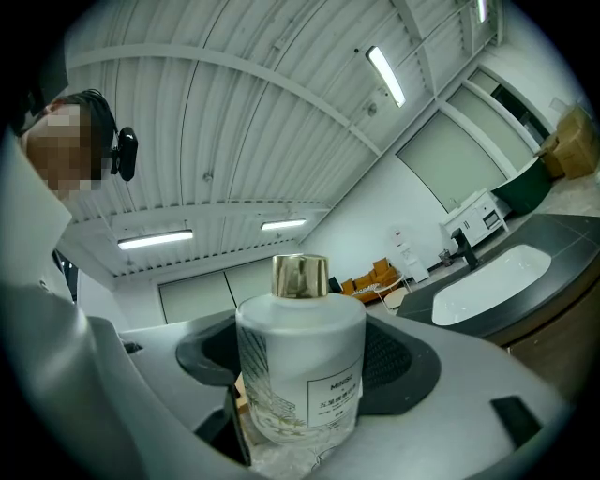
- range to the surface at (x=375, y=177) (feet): 9.9
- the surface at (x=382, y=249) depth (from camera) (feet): 10.4
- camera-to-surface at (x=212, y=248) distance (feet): 10.3
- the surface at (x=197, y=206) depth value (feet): 6.2
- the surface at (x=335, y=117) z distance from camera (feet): 4.9
